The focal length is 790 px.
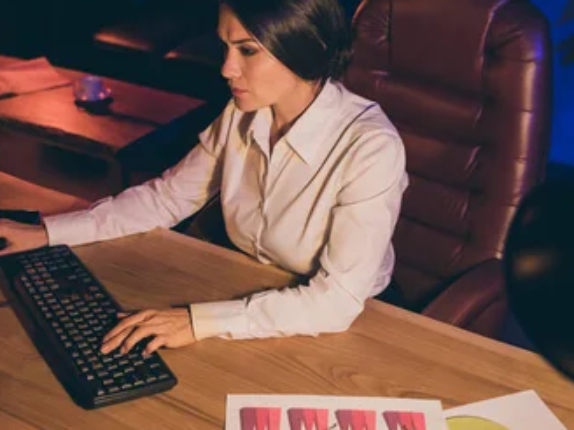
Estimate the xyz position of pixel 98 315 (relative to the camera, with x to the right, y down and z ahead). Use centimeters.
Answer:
(-30, 16, 124)

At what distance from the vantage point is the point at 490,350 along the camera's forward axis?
126 cm

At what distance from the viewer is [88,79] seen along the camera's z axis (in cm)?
257

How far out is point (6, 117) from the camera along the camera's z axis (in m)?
2.41

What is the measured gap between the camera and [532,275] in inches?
27.4

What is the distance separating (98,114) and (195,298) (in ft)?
4.41

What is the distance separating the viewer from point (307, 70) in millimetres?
1463

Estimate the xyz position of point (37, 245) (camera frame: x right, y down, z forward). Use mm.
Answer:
(-465, 58, 1440)

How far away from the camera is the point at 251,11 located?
1393 mm

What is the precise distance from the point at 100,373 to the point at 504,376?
0.59 m

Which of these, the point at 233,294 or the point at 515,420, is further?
the point at 233,294

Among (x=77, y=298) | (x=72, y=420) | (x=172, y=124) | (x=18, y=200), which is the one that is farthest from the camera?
(x=172, y=124)

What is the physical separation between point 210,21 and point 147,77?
51 centimetres

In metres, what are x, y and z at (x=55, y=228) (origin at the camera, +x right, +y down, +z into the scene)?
(-0.44, 0.03, 1.45)

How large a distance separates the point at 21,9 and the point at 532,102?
391 cm

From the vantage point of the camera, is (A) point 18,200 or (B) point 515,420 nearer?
(B) point 515,420

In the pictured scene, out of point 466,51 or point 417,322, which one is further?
point 466,51

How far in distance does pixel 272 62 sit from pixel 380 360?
0.56m

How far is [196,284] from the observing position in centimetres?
138

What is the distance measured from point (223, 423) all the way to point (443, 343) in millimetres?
388

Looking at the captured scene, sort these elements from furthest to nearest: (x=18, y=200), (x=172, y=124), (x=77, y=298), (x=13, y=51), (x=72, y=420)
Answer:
(x=13, y=51), (x=172, y=124), (x=18, y=200), (x=77, y=298), (x=72, y=420)

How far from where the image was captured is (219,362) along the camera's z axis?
1.20 metres

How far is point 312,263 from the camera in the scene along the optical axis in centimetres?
152
